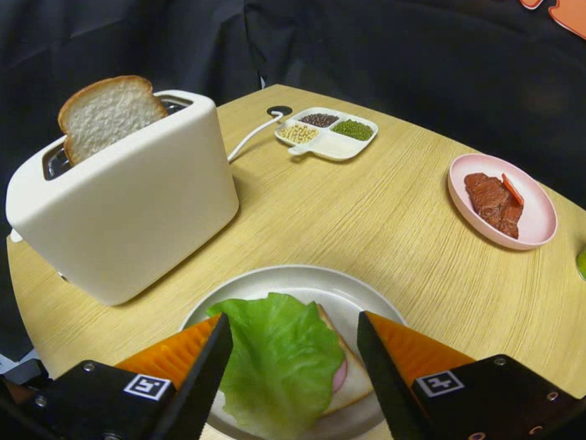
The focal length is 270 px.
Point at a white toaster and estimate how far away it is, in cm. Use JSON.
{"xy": [129, 205], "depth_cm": 18.8}
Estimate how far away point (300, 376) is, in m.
0.164
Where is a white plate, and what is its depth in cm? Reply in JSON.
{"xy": [296, 285], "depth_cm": 24.7}
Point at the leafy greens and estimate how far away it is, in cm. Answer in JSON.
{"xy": [280, 364], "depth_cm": 17.4}
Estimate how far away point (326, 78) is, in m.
0.793
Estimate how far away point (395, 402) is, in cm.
6.8
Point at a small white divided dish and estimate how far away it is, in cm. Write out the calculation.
Location: (326, 132)
Edge pixels: (279, 126), (371, 140)
Size in pixels = √((371 − 279)² + (140 − 126)²) = 93 px
Real size ≈ 16.5 cm
Depth = focal length × real size ÷ size in pixels = 270 × 16.5 ÷ 93 = 47.9 cm
